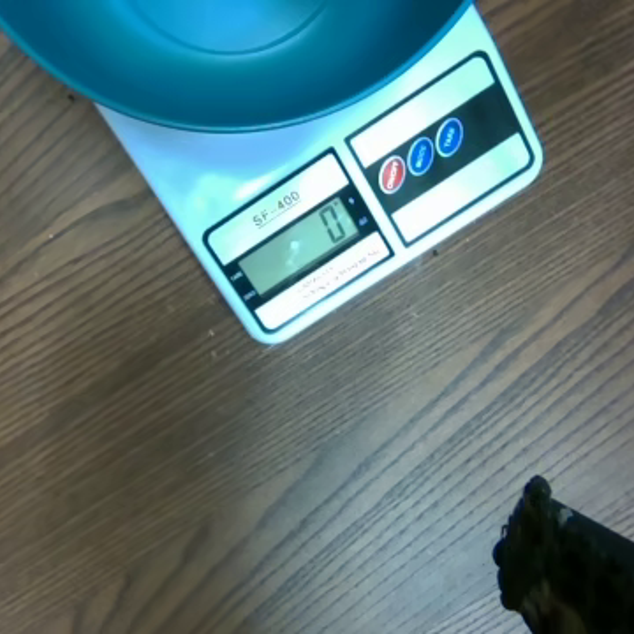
Prompt: Give the up/down error between the gripper's forward axis and the white kitchen scale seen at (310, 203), measured in the wrist camera view. Reply in plain English.
Response: Moving 0.8 cm up aligns it.

Prompt: Measured only along the gripper's pointing direction, how far away from the fingertips is the white kitchen scale? Reply in plain English.
Response: It's 17.4 cm.

Prompt: Tell me the sideways offset of the white kitchen scale relative to the end effector. Reply in plain English.
Response: It comes to 2.9 cm to the right.

